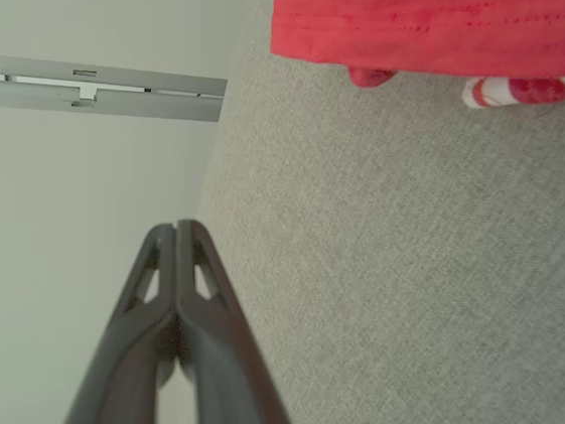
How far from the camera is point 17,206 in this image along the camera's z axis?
768 millimetres

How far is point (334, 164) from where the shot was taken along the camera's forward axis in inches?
10.72

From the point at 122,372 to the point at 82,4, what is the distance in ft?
2.300

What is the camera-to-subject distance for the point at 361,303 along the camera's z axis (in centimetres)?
24.9

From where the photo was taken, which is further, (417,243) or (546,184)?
(417,243)

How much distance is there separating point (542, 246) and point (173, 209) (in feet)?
2.475

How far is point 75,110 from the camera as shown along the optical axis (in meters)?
0.710

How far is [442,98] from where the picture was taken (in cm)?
21.0

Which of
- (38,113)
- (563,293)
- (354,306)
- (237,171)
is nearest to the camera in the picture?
(563,293)

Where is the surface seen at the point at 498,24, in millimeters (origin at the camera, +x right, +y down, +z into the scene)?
(49, -44, 129)

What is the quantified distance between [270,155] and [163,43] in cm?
46.0

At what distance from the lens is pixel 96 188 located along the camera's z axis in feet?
2.640

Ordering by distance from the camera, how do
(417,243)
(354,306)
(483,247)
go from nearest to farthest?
(483,247) < (417,243) < (354,306)

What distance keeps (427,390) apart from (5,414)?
120.8 cm

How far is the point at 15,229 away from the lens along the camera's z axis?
0.794 m

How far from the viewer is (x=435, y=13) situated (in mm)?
144

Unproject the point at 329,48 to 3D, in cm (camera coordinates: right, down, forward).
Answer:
(1.6, -5.8, 18.5)

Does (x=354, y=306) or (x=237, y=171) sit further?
(x=237, y=171)

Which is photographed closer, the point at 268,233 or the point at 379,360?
the point at 379,360

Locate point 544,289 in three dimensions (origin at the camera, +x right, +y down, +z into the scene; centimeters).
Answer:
(7.7, 2.3, 17.3)

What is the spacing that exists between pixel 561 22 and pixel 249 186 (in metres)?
0.276

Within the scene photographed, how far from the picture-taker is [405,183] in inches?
8.89

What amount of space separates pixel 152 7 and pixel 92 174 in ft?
0.936
